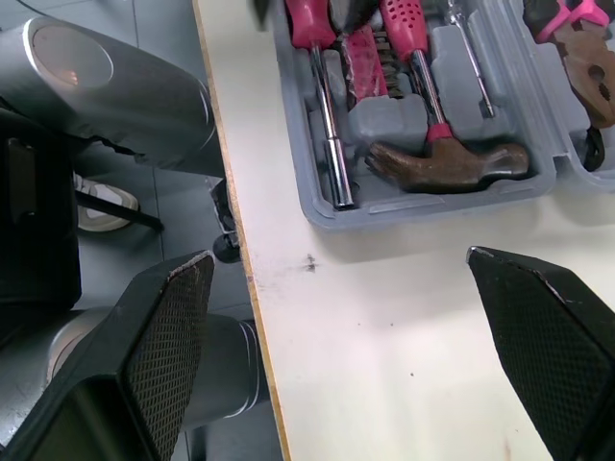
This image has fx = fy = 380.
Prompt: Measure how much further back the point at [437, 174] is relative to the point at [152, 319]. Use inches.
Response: 4.2 inches

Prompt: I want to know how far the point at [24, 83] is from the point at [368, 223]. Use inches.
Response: 10.6 inches

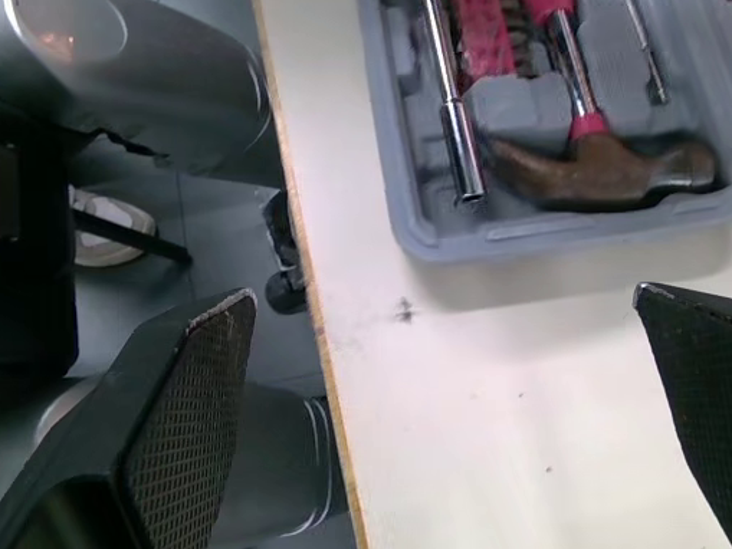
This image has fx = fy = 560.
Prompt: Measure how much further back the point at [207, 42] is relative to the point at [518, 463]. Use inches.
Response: 7.9 inches

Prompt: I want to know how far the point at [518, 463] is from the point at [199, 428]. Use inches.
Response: 4.9 inches

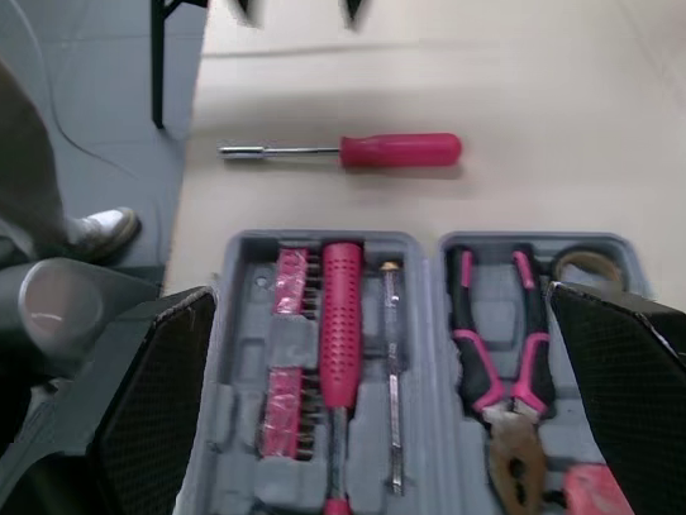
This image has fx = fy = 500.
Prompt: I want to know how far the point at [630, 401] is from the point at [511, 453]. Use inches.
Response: 7.2 inches

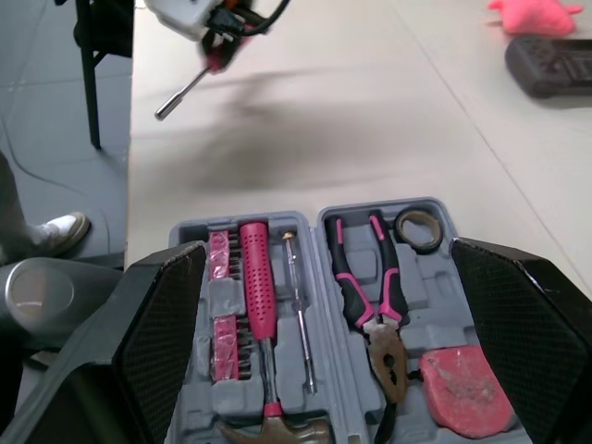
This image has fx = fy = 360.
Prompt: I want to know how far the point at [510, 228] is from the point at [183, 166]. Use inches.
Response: 12.9 inches

